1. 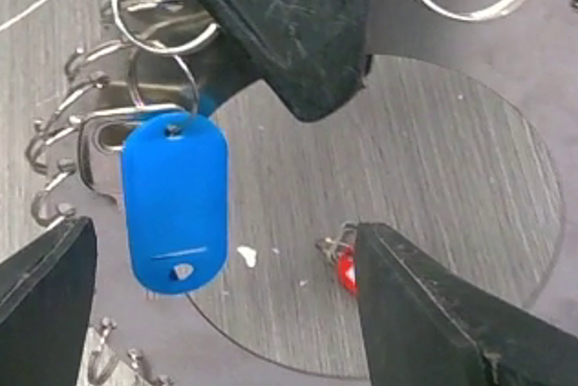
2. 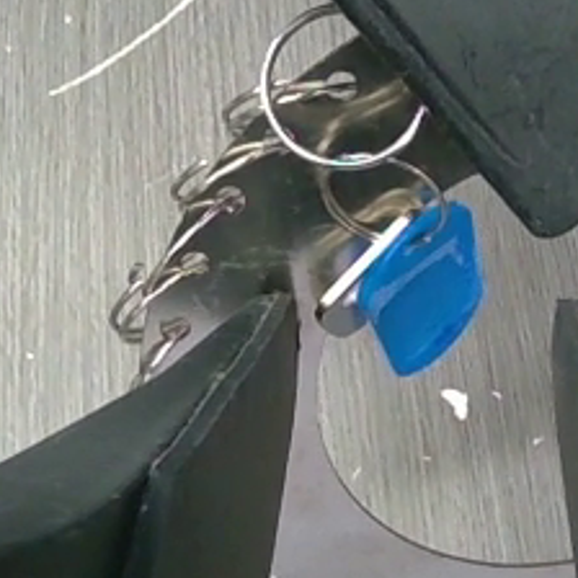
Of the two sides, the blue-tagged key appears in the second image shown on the right.
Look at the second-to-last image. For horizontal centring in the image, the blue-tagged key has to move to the right.
